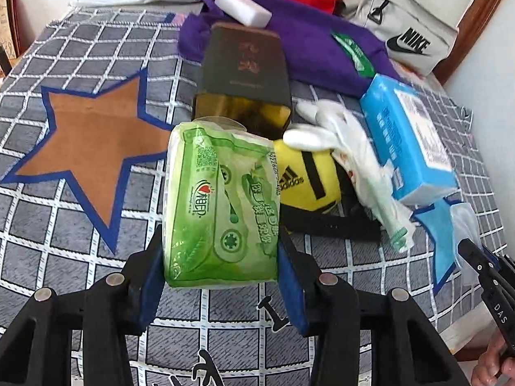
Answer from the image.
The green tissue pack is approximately 5.0 cm in width.
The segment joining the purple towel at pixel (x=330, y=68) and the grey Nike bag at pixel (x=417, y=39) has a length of 34.4 cm.
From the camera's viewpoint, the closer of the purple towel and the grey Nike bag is the purple towel.
